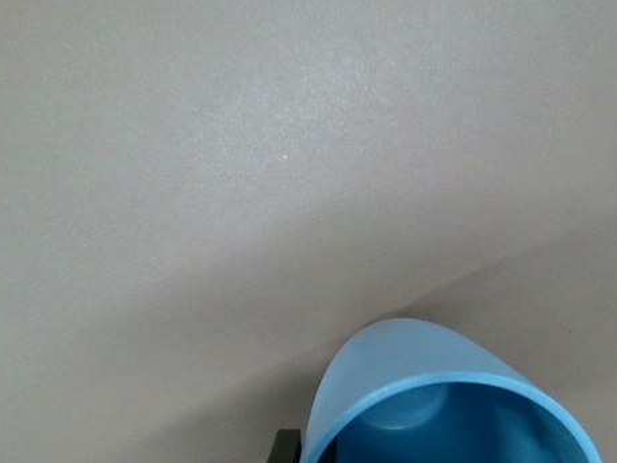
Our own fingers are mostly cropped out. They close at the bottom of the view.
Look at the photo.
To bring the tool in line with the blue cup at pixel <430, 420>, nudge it right.
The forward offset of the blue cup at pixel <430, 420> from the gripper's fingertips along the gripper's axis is 5.9cm.
